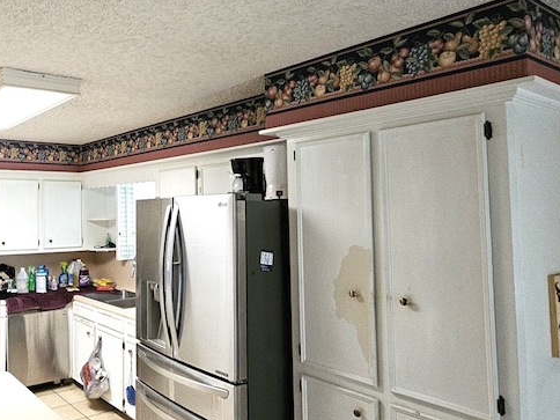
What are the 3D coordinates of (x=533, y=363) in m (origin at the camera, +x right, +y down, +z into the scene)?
(0.89, 0.54, 1.80)

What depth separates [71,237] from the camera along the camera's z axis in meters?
5.14

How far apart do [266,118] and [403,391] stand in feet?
4.84

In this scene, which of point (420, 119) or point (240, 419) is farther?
point (240, 419)

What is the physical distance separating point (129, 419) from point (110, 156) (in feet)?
7.54

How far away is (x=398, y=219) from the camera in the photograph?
6.78 ft

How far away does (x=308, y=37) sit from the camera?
212 centimetres

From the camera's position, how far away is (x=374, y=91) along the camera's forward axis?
218 centimetres

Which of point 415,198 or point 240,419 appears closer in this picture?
point 415,198

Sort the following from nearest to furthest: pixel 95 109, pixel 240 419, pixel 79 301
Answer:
pixel 240 419, pixel 95 109, pixel 79 301

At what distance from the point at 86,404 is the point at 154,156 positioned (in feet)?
7.29

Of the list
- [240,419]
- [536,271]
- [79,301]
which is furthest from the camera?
[79,301]

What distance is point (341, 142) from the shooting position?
7.51 feet

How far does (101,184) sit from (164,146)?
1187mm

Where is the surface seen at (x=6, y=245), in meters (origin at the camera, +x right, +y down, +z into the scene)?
(-2.53, 0.33, 4.78)

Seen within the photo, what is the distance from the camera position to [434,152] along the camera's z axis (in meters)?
1.94

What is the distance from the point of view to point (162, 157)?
4.04 meters

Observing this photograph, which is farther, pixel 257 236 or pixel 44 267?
pixel 44 267

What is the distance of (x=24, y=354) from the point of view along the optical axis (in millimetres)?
4621

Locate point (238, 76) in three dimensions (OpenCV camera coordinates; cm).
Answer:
(-22, -72, 272)

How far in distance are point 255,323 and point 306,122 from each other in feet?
3.23

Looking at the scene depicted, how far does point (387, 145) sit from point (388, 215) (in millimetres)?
292

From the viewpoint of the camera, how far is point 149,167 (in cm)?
415
